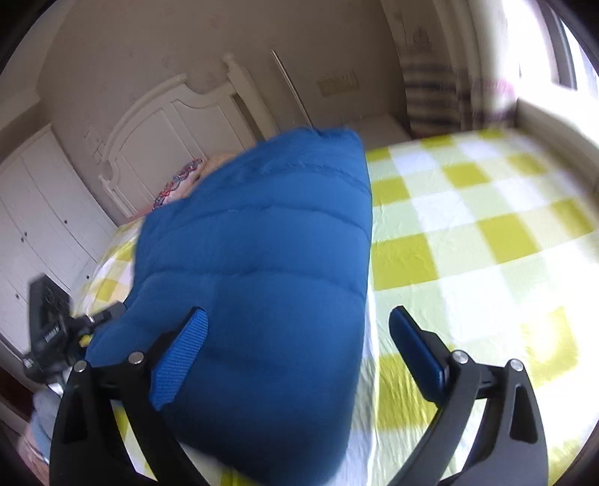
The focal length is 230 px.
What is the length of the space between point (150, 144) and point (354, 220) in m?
1.419

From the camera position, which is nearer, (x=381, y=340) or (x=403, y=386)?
(x=403, y=386)

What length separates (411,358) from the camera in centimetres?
8.0

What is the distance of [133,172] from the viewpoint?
1.250 meters

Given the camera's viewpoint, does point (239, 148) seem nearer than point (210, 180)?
No

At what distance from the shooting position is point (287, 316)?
0.384ft

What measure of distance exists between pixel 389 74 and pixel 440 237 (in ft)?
2.962

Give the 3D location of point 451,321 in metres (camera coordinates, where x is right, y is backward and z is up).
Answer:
(0.110, -0.135, -0.054)

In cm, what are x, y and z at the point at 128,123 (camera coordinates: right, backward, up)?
(-102.9, -96.5, 74.2)

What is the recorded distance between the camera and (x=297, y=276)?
13.5 centimetres

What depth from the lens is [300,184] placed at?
0.194 meters

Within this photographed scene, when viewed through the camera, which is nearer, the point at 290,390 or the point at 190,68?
the point at 290,390

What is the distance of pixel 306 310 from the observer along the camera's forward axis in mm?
121

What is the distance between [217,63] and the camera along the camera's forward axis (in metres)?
0.760

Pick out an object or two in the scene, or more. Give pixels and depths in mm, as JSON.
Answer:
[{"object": "patterned pillow", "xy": [180, 179], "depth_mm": 929}, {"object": "blue quilted puffer jacket", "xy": [258, 270], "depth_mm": 139}, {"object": "white headboard", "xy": [167, 128], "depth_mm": 999}]

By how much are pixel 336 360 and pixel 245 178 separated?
184mm

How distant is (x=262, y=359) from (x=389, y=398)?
91 millimetres

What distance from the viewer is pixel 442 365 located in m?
0.061
